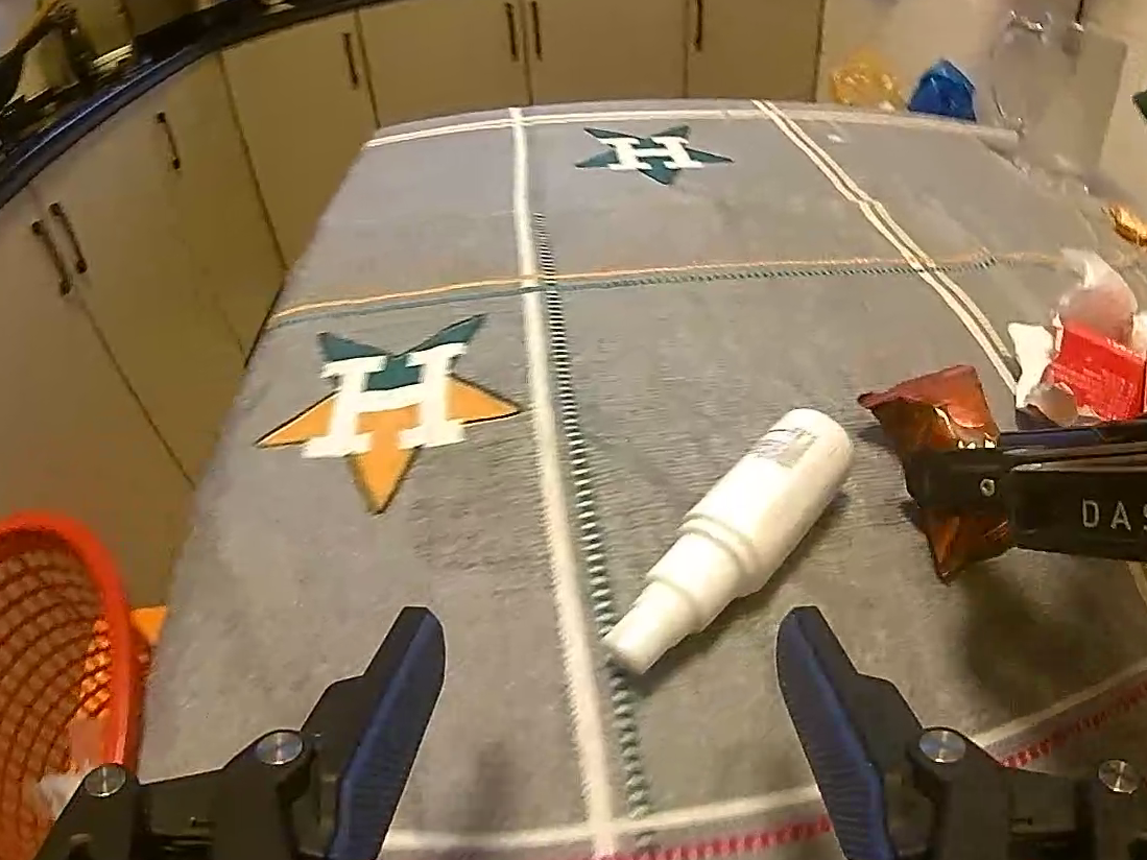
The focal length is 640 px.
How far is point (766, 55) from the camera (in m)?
1.281
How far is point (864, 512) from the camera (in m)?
0.202
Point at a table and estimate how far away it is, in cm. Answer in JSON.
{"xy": [722, 259], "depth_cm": 31.0}
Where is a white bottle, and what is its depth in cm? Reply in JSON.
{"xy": [738, 535], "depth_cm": 16.8}
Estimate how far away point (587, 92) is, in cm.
131.9
